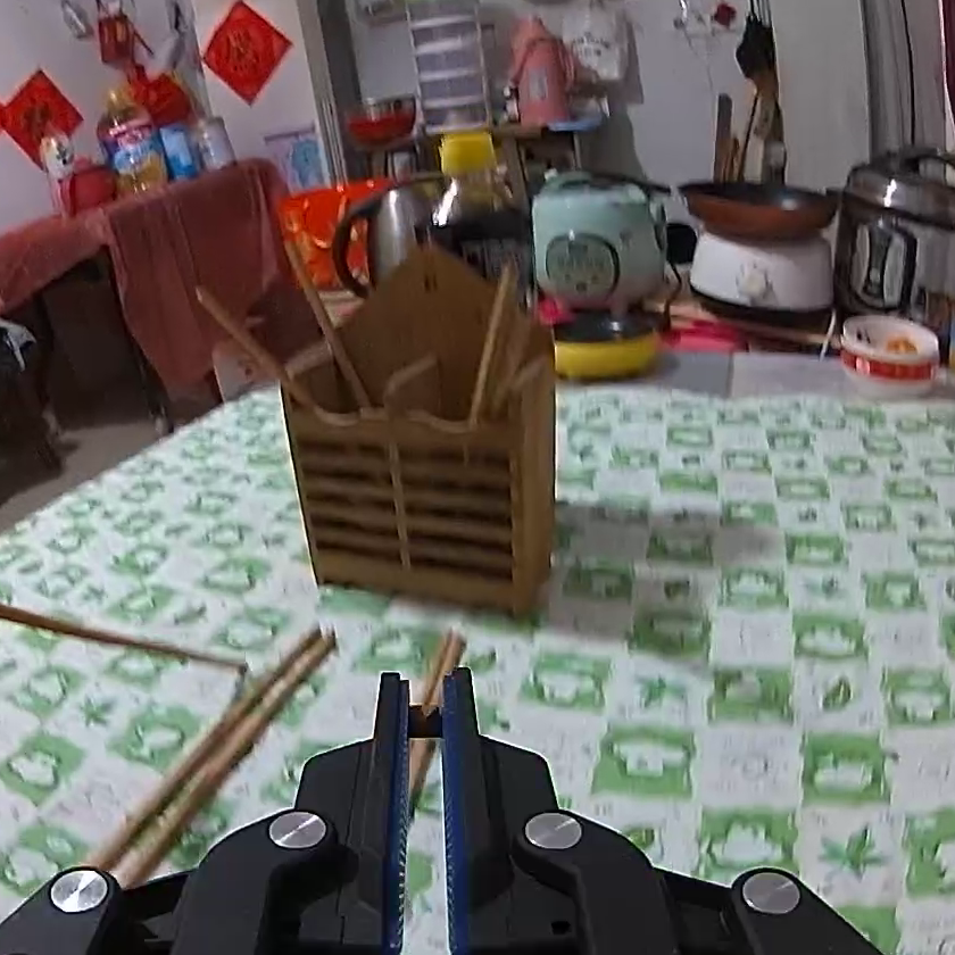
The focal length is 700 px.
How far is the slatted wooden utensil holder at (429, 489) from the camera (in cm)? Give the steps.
Real span ≈ 20.3 cm
Opposite edges: (418, 254), (418, 596)
Span in pixels = 596 − 254 = 342 px
Depth = focal length × real span ÷ span in pixels = 700 × 20.3 ÷ 342 = 41.5 cm
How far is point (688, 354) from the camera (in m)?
0.850
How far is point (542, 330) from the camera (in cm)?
37.7
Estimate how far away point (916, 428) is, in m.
0.558
